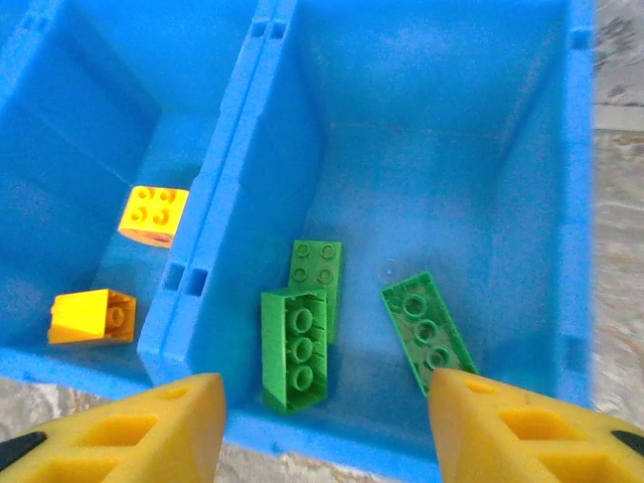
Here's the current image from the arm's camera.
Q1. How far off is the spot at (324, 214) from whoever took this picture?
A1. The depth is 0.282 m.

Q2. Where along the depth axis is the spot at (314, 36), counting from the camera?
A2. It's 0.224 m away.

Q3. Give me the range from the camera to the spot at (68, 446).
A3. Roughly 0.061 m from the viewpoint.

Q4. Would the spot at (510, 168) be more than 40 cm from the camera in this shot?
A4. No

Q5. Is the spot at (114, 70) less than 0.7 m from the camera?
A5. Yes

